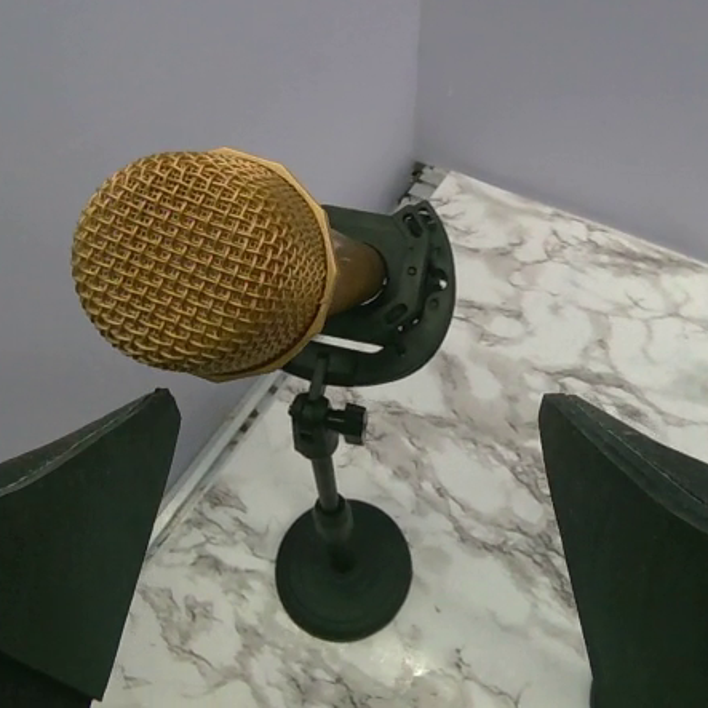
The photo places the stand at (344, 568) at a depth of 48.5 centimeters.
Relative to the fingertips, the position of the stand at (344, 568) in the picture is lower.
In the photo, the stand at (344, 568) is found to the left of the gripper.
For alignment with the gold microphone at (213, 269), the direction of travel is left.
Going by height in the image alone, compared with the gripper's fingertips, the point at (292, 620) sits lower.
